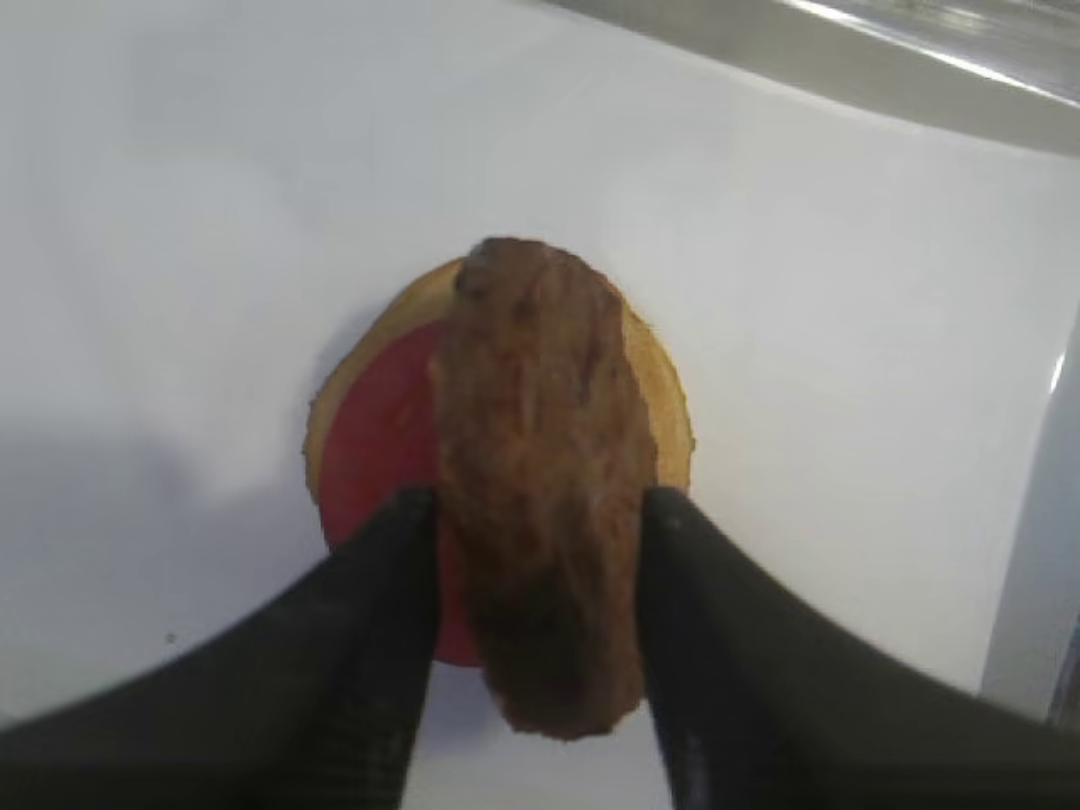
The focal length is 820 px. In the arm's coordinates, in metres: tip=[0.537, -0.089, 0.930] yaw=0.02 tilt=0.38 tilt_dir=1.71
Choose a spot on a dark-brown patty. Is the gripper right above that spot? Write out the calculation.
Dark-brown patty: pixel (544, 491)
Going straight down, the gripper lands at: (541, 548)
Gap right in the image ≈ 0.001 m
Gap up in the image ≈ 0.010 m
Image right, in the arm's axes = (cos(yaw), sin(yaw)) = (cos(0.02), sin(0.02)) = (1.000, 0.020)
Image up, in the arm's axes = (-sin(yaw), cos(yaw)) = (-0.020, 1.000)
Move = gap right * image right + gap up * image up = 0.001 * (1.000, 0.020) + 0.010 * (-0.020, 1.000) = (0.001, 0.010) m
Target = tip + move = (0.537, -0.089) + (0.001, 0.010) = (0.538, -0.079) m
Distance to move = sqrt(0.001^2 + 0.010^2) = 0.010 m
Lined up (within 0.02 m)? 0.010 < 0.02, so yes
